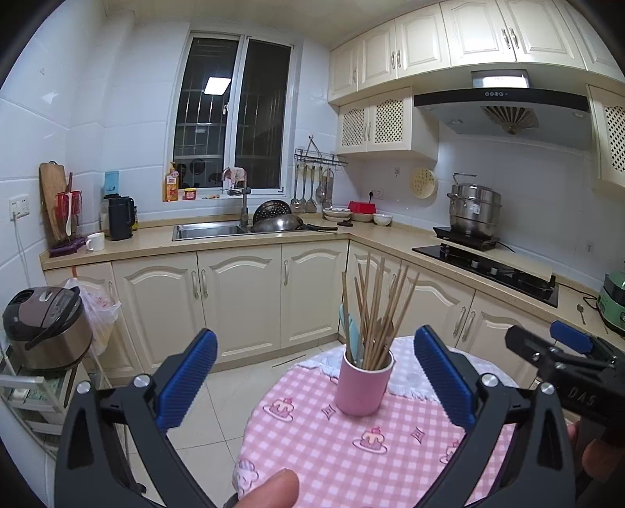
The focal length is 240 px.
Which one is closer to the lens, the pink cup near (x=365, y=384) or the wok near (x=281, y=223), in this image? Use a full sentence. The nearer to the camera, of the pink cup near (x=365, y=384) and the wok near (x=281, y=223), is the pink cup.
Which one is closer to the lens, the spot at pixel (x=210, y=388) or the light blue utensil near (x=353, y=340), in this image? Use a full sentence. The nearer to the camera, of the spot at pixel (x=210, y=388) and the light blue utensil near (x=353, y=340), is the light blue utensil near (x=353, y=340).
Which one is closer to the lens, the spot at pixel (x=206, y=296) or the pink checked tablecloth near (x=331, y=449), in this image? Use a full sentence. The nearer to the camera, of the spot at pixel (x=206, y=296) and the pink checked tablecloth near (x=331, y=449), is the pink checked tablecloth near (x=331, y=449).
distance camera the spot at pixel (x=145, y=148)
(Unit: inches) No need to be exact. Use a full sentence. The distance from the camera to the spot at pixel (x=145, y=148) is 44 inches.
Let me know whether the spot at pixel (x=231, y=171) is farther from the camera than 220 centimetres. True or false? False
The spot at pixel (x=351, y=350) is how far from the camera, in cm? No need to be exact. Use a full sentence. Measured from the camera, the spot at pixel (x=351, y=350) is 37 centimetres away.
